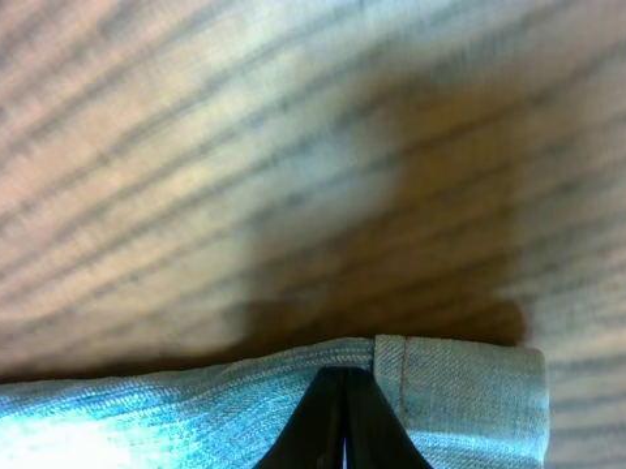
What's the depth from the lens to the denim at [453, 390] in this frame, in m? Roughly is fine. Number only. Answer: 0.08
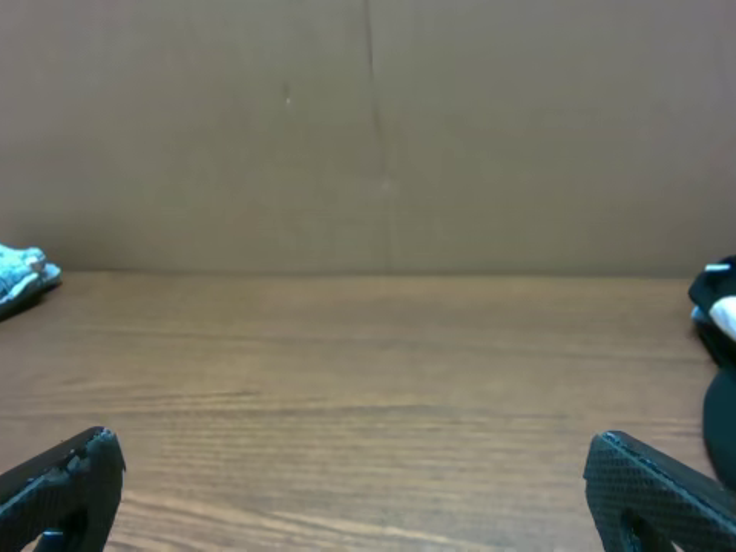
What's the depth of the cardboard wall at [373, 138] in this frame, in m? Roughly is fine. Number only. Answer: 0.57
